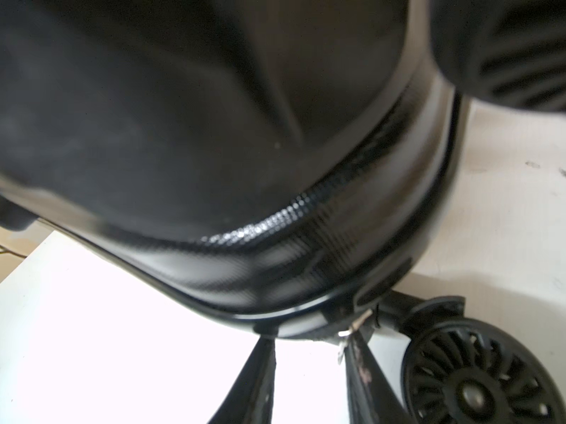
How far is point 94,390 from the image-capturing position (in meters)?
0.233

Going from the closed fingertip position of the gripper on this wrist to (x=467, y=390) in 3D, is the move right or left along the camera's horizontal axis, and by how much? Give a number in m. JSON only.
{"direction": "right", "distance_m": 0.072}

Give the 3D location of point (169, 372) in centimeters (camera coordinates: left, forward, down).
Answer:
(9.3, 20.5, 12.3)

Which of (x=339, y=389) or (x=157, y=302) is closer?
(x=339, y=389)

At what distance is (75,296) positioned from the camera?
1.135 feet

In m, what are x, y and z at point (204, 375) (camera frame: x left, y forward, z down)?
(0.059, 0.188, 0.116)

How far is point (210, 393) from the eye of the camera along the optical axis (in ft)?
0.582

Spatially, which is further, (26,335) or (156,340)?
(26,335)

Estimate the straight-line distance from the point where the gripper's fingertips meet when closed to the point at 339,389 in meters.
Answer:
0.072

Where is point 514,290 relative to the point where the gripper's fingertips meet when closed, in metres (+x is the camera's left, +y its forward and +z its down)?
(-0.121, 0.027, -0.009)

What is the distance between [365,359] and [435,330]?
0.061 m

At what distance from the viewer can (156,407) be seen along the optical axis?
0.192 m

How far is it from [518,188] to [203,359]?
25.9cm

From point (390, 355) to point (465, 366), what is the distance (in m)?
0.042

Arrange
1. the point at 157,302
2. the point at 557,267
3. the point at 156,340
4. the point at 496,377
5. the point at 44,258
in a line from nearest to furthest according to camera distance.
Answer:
the point at 496,377, the point at 557,267, the point at 156,340, the point at 157,302, the point at 44,258

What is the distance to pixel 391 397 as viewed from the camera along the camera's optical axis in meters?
0.062

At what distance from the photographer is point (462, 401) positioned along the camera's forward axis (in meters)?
0.098

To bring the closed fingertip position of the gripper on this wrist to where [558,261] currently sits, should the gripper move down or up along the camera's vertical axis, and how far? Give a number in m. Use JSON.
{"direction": "up", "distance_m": 0.024}

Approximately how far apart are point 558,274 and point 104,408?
33.8 cm

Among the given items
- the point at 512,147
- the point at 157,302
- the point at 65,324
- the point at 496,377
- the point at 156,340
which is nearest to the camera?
the point at 496,377

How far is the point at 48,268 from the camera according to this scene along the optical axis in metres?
0.440

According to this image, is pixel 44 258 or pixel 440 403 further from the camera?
pixel 44 258

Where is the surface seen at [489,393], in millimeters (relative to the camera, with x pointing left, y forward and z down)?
(-88, 94, 72)

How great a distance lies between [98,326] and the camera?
28.4 cm

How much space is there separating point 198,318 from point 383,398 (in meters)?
0.195

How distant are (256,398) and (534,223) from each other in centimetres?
18.1

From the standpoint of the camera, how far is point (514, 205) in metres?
0.145
